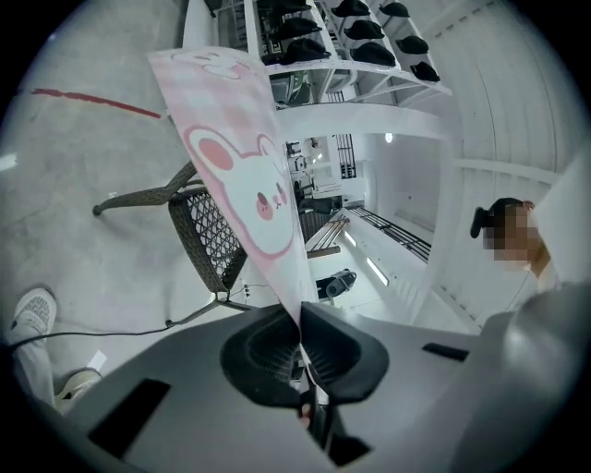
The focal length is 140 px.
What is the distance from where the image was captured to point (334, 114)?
2.723ft

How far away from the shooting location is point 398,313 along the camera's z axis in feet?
8.369

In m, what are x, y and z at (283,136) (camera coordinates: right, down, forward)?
(-0.095, -0.798, 0.983)

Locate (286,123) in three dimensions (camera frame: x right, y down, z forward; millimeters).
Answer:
(-68, -843, 884)

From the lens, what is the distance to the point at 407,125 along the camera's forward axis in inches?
32.60

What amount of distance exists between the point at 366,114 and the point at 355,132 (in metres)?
0.178

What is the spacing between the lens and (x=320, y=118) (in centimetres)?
86.4

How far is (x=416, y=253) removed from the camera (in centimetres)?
281.0

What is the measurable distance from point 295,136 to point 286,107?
239 mm

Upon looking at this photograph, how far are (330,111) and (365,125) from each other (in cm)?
32.3

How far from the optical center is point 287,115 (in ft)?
2.738

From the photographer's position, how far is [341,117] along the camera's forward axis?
855 mm

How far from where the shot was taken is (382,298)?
298.0cm

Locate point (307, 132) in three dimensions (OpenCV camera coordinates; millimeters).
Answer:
(97, -824, 968)

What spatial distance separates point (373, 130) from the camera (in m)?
0.930
